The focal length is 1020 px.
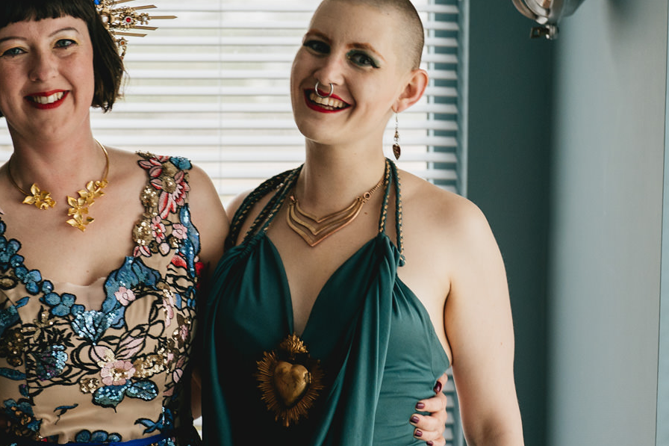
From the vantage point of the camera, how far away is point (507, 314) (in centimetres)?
178

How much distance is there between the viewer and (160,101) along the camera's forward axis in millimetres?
2753

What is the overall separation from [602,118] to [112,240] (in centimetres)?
112

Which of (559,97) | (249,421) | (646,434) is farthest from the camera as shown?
(559,97)

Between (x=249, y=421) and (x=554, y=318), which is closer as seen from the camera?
(x=249, y=421)

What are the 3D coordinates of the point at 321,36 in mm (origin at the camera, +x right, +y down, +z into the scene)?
(-22, -306, 1698)

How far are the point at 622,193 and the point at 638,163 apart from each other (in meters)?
0.11

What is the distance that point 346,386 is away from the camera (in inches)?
62.2

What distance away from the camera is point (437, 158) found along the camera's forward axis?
9.14 ft

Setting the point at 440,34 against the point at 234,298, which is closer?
the point at 234,298

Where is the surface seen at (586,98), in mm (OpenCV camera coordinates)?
(583, -286, 2380)

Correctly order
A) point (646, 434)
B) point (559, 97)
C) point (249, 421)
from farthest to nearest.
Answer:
point (559, 97) → point (646, 434) → point (249, 421)

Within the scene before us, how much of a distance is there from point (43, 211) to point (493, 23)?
138 cm

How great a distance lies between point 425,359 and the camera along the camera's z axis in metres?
1.67

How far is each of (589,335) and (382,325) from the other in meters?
0.90

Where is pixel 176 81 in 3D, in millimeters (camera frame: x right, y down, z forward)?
(-424, -378, 2755)

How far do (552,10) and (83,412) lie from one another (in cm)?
124

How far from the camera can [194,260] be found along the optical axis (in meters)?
1.81

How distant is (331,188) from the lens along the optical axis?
175 centimetres

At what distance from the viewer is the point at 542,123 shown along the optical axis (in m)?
2.69

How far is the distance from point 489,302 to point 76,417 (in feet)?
2.39

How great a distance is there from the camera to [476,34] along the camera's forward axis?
268 centimetres

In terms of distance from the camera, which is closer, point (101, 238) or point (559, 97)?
point (101, 238)
